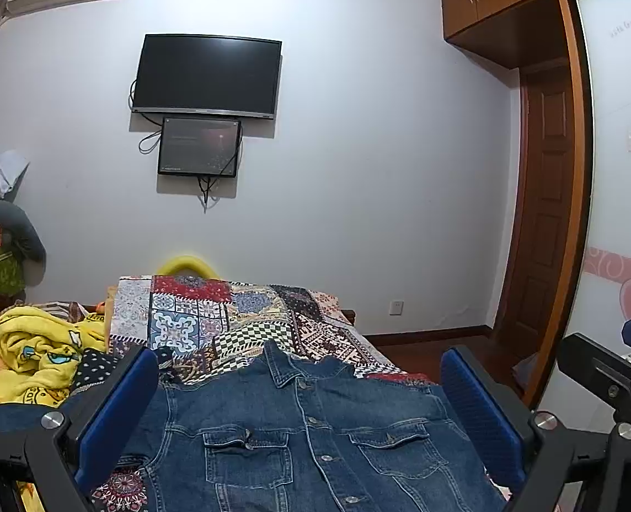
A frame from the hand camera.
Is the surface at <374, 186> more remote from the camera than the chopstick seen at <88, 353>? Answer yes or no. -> I can't tell, because I don't see any chopstick.
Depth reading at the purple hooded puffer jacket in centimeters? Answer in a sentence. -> There isn't a purple hooded puffer jacket in this view.
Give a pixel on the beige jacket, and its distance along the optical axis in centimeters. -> The camera can't see the beige jacket from here.
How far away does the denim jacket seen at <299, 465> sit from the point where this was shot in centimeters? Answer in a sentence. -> Seen from the camera, the denim jacket seen at <299, 465> lies at a depth of 39 centimeters.
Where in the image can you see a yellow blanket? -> <34, 355>
